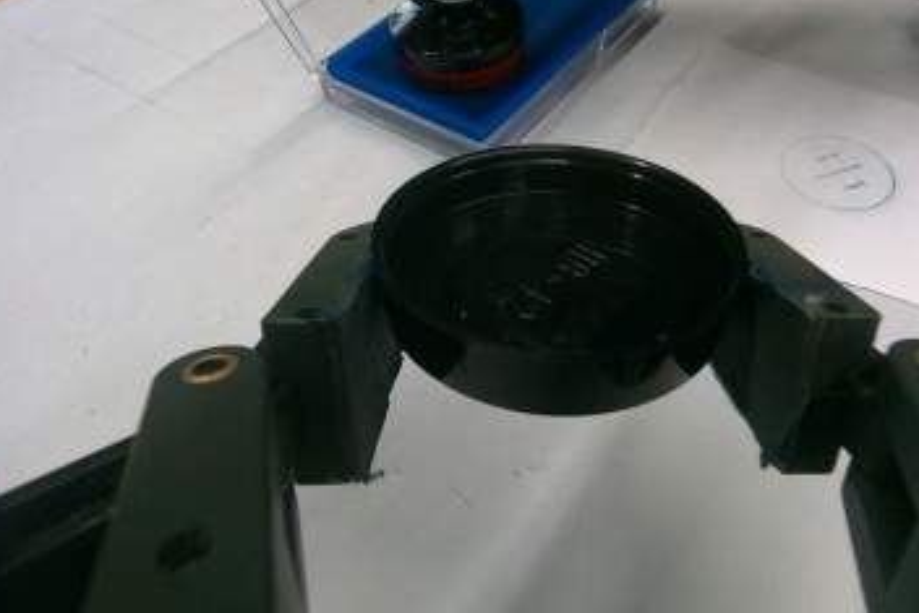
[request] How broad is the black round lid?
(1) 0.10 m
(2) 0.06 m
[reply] (2) 0.06 m
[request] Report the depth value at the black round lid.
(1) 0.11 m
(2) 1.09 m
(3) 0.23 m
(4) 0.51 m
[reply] (1) 0.11 m
